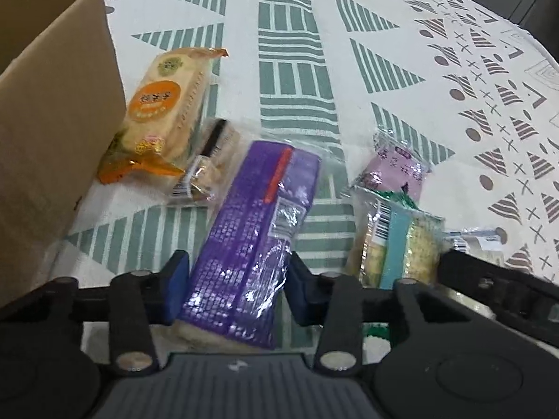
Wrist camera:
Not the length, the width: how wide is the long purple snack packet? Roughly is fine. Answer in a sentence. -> Width-wise, the long purple snack packet comes in at 4 cm.
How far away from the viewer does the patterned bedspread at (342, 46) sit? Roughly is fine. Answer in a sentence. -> From the viewpoint of this photo, the patterned bedspread is 28 cm away.
